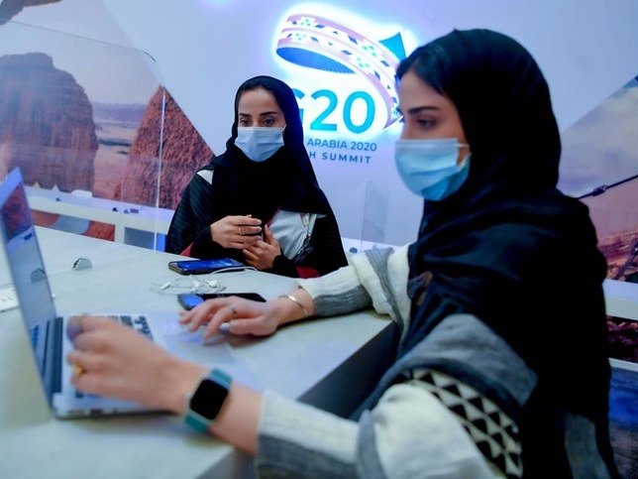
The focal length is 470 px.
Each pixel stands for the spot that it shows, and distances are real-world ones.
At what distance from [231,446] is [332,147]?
226 centimetres

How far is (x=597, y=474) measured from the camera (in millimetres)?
730

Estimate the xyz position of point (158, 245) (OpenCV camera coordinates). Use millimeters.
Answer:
(-1027, 38, 2984)

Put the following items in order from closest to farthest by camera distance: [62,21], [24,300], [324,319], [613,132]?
[24,300] → [324,319] → [613,132] → [62,21]

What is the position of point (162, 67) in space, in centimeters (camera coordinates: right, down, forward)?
(-103, -114, 310)

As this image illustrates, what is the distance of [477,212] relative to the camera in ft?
2.45

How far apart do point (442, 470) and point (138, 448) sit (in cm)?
32

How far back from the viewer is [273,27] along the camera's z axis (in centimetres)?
277

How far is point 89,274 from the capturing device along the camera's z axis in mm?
1090

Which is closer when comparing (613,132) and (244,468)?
(244,468)

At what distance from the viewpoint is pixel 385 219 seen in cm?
247

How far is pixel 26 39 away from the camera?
6.80 feet

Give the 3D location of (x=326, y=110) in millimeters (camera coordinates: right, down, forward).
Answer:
(42, -726, 2643)

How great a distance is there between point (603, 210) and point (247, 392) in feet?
6.86

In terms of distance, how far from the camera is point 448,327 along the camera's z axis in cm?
61

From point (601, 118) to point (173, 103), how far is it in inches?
96.5

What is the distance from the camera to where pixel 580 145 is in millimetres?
2144

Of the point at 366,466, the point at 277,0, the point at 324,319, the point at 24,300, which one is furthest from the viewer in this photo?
the point at 277,0

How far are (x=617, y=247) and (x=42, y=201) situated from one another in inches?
112

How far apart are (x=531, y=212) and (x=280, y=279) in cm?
72

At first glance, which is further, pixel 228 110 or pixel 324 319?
pixel 228 110

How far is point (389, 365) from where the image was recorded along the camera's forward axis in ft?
3.34
